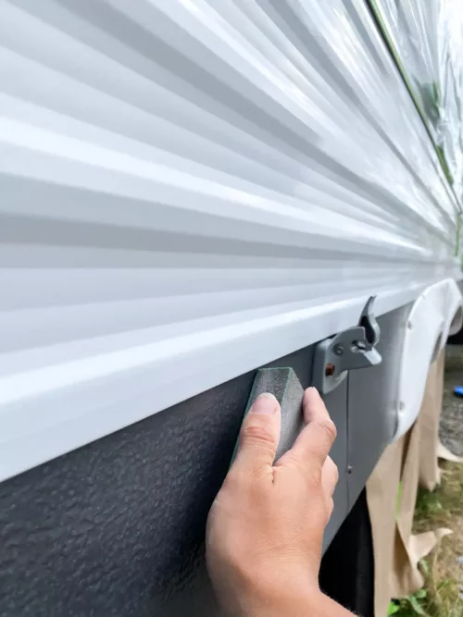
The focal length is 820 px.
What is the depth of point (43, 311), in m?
0.46
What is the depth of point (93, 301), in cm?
48.8
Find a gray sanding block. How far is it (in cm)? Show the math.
Position in the image: (285, 400)
Opposite edges: (273, 368), (290, 448)
Size in pixels = sqrt((290 - 273)**2 + (448 - 368)**2) = 82 px
Real size ~ 6.5 cm
Distance = focal length * real size / size in pixels = 820 * 6.5 / 82 = 65.0 cm
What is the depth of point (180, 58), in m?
0.52
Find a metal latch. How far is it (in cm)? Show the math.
Position in the image: (346, 351)
Opposite edges: (316, 387), (375, 296)
Size in pixels = sqrt((375 - 316)**2 + (387 - 296)**2) = 108 px
Real size ~ 10.5 cm
Distance = focal length * real size / size in pixels = 820 * 10.5 / 108 = 79.7 cm
